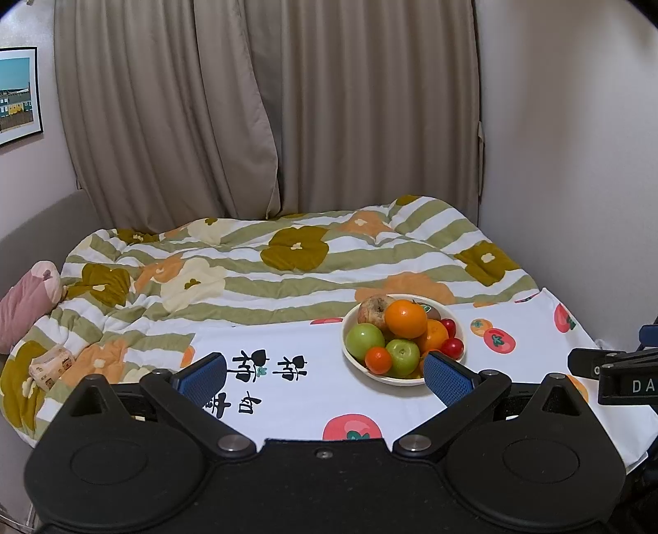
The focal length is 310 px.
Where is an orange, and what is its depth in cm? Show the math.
Pixel: (405, 318)
Edges: (384, 319), (427, 319)
Apparent span = 427 - 384 = 43 px
Physical span ≈ 5.9 cm
Distance from the camera = focal length × physical span / apparent span = 310 × 5.9 / 43 = 42.5 cm
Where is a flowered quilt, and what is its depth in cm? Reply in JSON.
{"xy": [133, 308], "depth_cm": 88.9}
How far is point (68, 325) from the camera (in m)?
0.741
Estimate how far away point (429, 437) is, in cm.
6.4
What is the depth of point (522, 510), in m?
0.034
